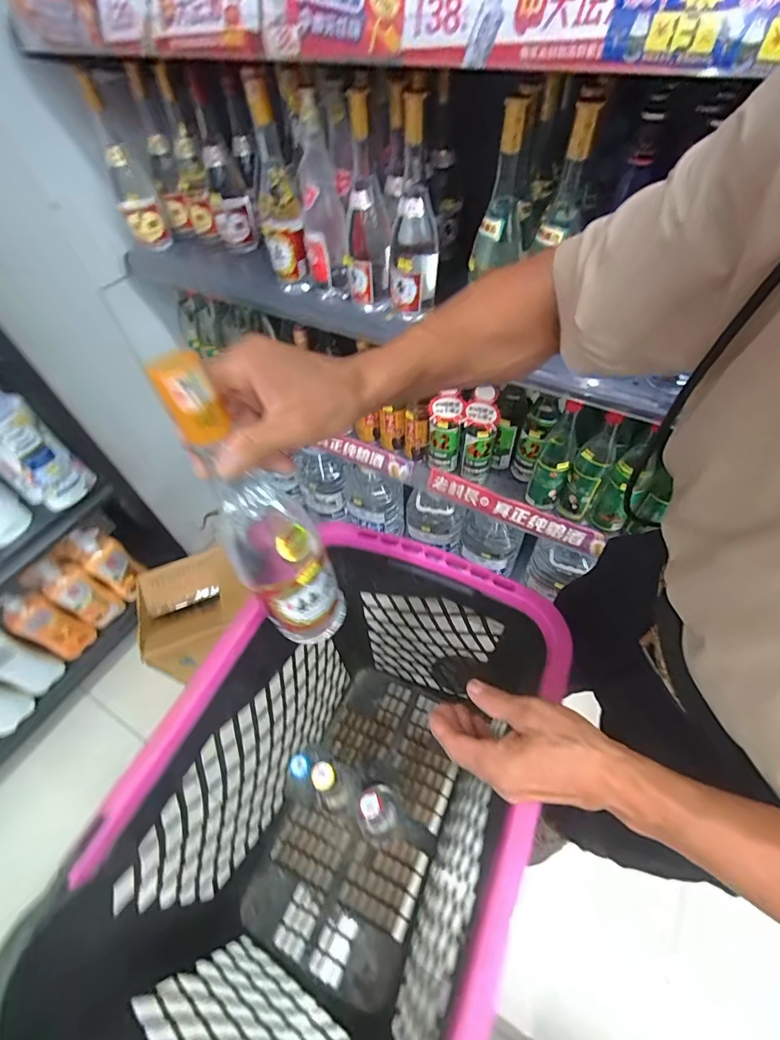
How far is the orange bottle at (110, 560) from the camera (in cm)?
112.6
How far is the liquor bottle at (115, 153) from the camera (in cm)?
84.6
